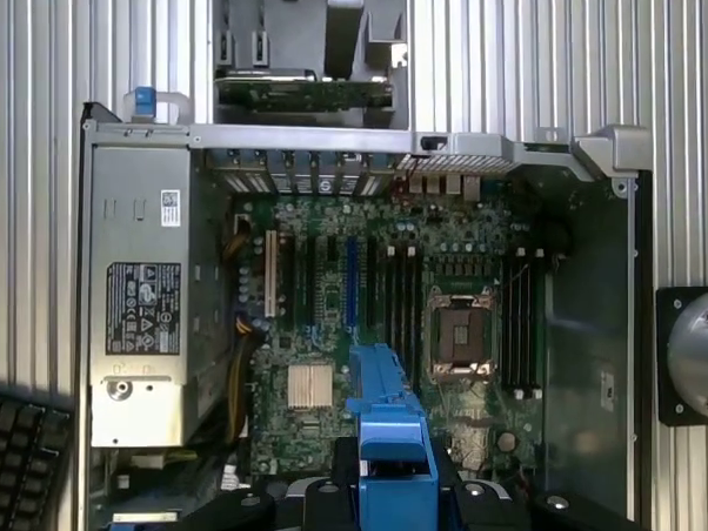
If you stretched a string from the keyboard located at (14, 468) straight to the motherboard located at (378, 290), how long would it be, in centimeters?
39.0 centimeters
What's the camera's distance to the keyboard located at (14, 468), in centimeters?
43.4 centimeters
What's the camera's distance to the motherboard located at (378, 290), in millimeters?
479 millimeters
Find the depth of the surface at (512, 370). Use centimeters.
48.7 centimeters
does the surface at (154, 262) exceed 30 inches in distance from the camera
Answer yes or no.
No
